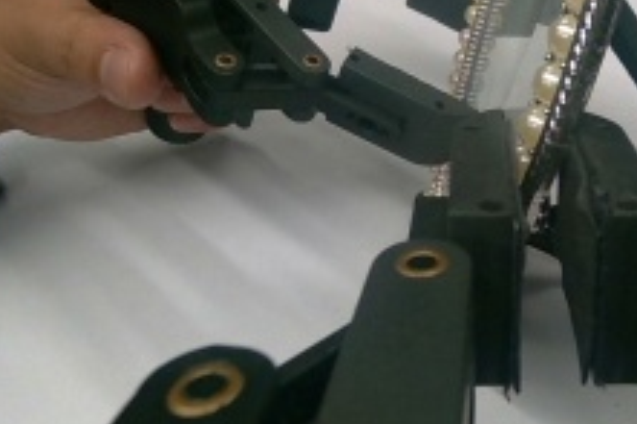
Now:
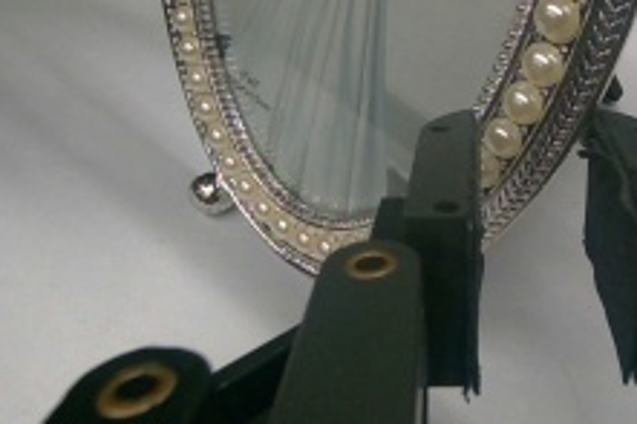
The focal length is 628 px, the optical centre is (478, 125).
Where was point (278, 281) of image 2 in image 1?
hidden
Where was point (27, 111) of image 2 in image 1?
[216, 207]
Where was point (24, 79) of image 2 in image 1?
[210, 181]
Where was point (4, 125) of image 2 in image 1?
[200, 220]
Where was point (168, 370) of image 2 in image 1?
on the gripper
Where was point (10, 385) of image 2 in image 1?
out of view
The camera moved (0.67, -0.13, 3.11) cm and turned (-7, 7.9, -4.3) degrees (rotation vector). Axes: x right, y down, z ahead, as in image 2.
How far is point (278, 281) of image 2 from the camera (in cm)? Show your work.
In image 1: hidden, so can't triangulate
Estimated depth ≈ 16.1 cm
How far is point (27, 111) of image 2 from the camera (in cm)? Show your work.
In image 1: (216, 207)
Lens distortion: small
Without the rotation = (216, 207) rotated by (7, -7.9, 4.3) degrees = (107, 108)
Parallax in x = 107 − 27 = 80 px
Pixels from centre = 107 − 478 = -371 px
Depth = (focal length × move right − pixels from centre × move ahead) ÷ parallax = (628 × 0.67 − (-371) × 3.11) ÷ 80 = (420.76 − (-1153.81)) ÷ 80 = 1574.57 ÷ 80 = 19.7 cm
